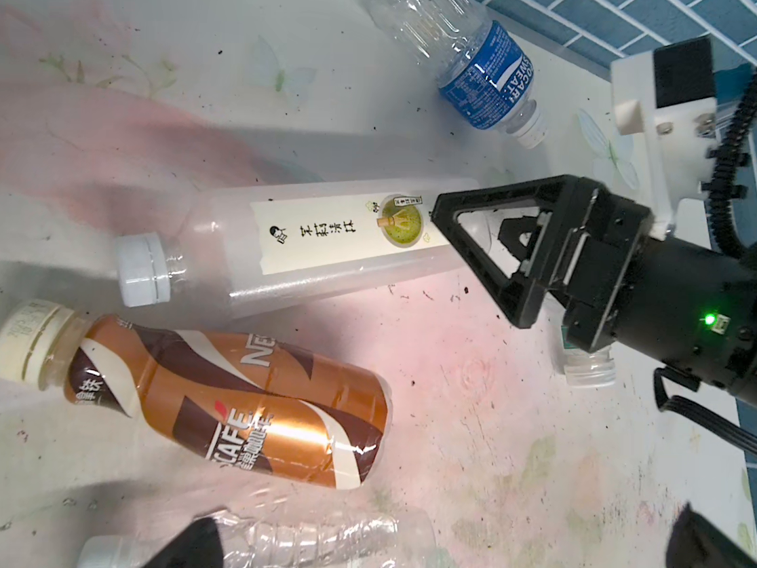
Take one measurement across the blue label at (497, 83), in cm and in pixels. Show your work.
Actual span ≈ 4.6 cm
Edge pixels: (470, 62), (518, 100)
Apparent span = sqrt((518 - 470)^2 + (100 - 62)^2) = 61 px
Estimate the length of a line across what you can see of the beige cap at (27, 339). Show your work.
Actual span ≈ 2.1 cm
Edge pixels: (0, 328), (51, 350)
Apparent span = sqrt((51 - 0)^2 + (350 - 328)^2) = 56 px
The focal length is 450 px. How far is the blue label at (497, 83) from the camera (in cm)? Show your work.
Depth = focal length * actual span / apparent span = 450 * 4.6 / 61 = 33.9 cm
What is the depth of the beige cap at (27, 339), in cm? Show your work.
Depth = focal length * actual span / apparent span = 450 * 2.1 / 56 = 16.9 cm
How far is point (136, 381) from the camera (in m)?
0.19
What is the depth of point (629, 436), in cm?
45.4
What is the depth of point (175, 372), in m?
0.20
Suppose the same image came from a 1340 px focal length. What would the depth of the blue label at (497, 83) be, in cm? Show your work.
Depth = focal length * actual span / apparent span = 1340 * 4.6 / 61 = 101.0 cm
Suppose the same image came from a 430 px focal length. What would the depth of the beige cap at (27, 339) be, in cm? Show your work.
Depth = focal length * actual span / apparent span = 430 * 2.1 / 56 = 16.1 cm
